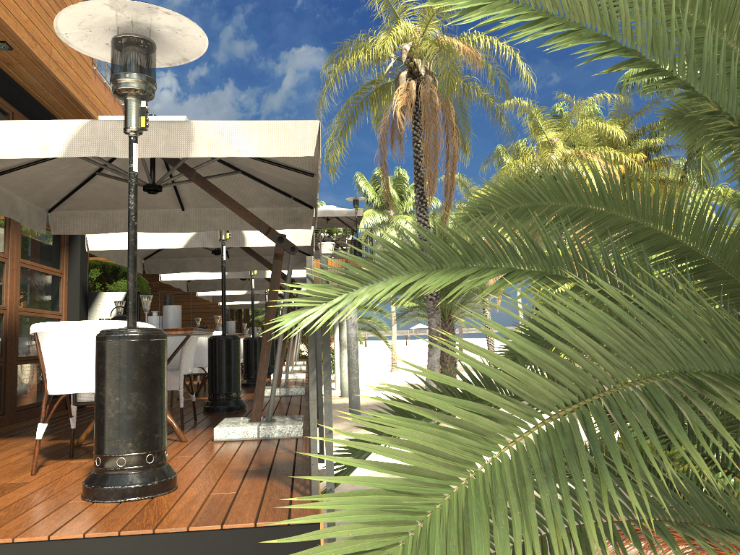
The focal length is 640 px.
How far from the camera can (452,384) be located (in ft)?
3.90

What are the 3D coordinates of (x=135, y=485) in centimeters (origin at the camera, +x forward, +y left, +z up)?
(269, 98, -93)

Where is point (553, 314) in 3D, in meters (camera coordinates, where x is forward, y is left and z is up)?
(1.35, -0.38, -0.10)

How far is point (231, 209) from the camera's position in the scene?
4.68m

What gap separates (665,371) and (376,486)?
2.37 ft

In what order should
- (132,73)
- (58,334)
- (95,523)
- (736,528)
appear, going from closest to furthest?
(736,528) < (95,523) < (132,73) < (58,334)

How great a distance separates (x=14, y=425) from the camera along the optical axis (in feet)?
18.4

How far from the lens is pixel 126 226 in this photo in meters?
5.79

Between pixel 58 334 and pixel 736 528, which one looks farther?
pixel 58 334

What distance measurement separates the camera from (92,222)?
5756 millimetres

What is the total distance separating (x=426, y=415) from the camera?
3.71ft

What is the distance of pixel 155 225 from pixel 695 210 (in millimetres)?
4464

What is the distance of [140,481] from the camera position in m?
2.71

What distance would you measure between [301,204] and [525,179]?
15600mm

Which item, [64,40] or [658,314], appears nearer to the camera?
[658,314]

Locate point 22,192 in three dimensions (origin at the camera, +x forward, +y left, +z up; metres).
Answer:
(5.09, 2.76, 0.58)

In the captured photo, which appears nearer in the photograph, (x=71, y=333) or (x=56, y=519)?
(x=56, y=519)

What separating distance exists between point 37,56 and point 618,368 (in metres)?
5.34

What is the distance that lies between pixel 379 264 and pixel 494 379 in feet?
4.76

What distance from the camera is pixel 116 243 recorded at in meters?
6.71

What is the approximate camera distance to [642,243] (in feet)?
10.1

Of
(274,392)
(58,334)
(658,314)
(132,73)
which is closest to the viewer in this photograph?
(658,314)

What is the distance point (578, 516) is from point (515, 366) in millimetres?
902
